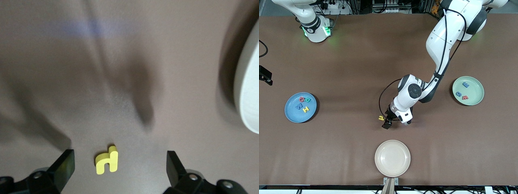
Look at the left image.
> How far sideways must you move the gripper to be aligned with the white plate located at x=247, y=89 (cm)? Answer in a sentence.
Seen from the wrist camera, the white plate located at x=247, y=89 is offset from the fingertips by 13.9 cm to the right.
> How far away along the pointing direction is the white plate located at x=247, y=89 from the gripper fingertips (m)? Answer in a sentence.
To be level with the white plate located at x=247, y=89, the gripper must still advance 0.013 m.
